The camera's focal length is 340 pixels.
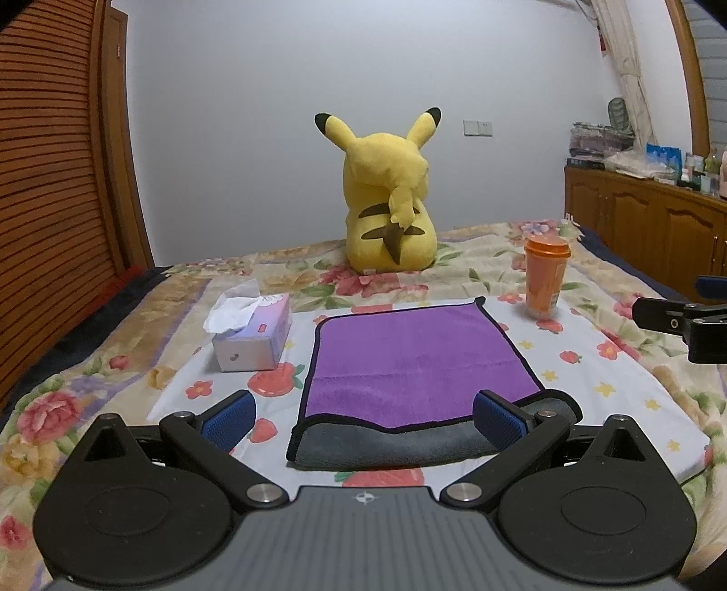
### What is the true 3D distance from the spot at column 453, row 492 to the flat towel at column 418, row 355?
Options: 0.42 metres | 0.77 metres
0.42 metres

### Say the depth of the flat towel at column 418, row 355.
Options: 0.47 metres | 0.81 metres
0.47 metres

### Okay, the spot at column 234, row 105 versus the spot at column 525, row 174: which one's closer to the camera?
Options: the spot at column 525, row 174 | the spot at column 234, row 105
the spot at column 234, row 105

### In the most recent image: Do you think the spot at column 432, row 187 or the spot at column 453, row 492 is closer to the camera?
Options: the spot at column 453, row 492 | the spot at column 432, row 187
the spot at column 453, row 492

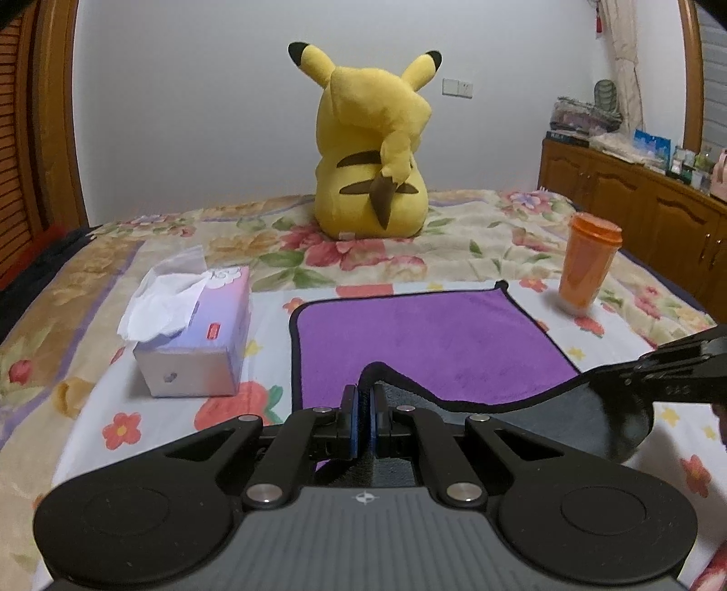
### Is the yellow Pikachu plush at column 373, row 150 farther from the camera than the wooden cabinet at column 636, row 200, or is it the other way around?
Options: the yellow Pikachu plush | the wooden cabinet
the wooden cabinet

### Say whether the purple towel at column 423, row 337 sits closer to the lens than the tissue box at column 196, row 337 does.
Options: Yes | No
No

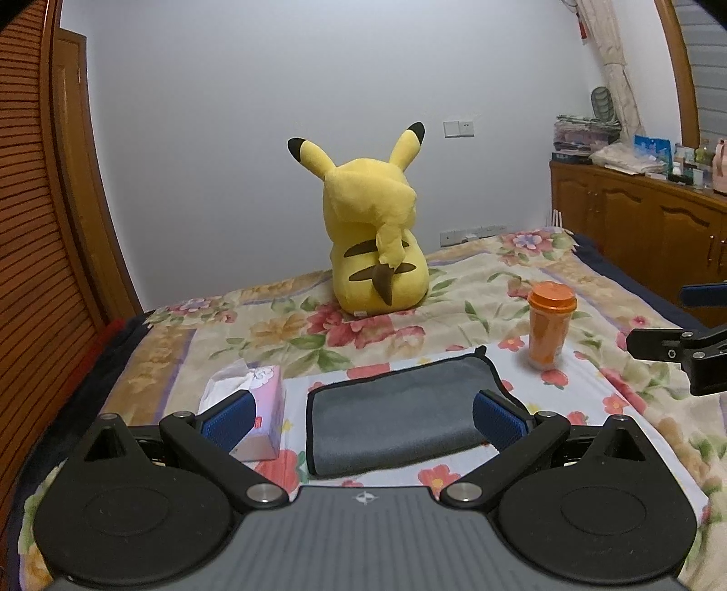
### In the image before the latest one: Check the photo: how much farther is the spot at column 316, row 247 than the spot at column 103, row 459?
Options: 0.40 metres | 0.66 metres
0.40 metres

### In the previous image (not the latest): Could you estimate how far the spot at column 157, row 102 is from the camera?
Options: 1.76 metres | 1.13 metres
1.13 metres

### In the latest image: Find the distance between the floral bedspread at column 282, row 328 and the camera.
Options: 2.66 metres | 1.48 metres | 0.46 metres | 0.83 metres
0.83 metres

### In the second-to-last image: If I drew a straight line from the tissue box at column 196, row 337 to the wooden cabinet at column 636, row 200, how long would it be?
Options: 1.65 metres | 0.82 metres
1.65 metres

